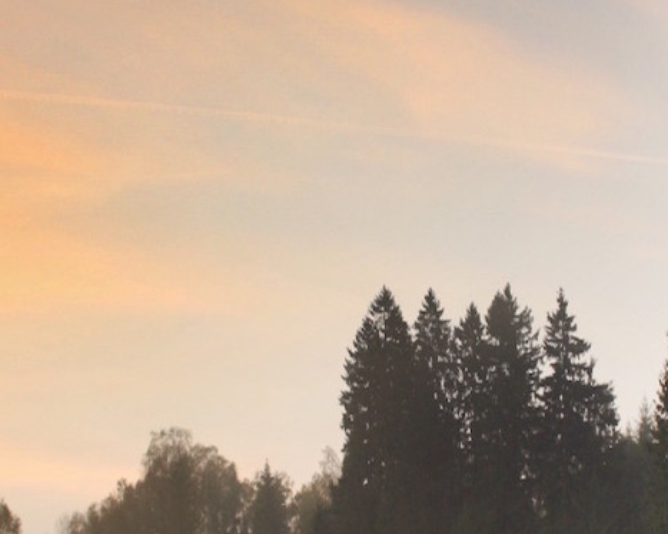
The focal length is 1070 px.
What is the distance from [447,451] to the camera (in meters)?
75.1

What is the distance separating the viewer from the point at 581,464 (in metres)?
73.1

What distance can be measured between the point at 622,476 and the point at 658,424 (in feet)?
33.8

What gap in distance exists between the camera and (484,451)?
74327mm

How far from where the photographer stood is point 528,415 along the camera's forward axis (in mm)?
74645

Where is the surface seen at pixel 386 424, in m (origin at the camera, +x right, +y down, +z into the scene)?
(3.80, 11.30, 75.87)

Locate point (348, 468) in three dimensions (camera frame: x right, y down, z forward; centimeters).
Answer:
(104, 1457, 7632)

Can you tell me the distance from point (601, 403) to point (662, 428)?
12.5 metres

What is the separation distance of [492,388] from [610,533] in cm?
1339

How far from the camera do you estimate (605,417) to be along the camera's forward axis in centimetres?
7559

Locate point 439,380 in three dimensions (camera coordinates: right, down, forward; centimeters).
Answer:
(788, 842, 7867)

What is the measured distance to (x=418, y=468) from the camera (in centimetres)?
7427

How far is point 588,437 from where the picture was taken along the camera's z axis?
73933 mm

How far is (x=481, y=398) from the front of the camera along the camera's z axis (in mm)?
76539

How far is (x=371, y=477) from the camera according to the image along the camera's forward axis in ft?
248
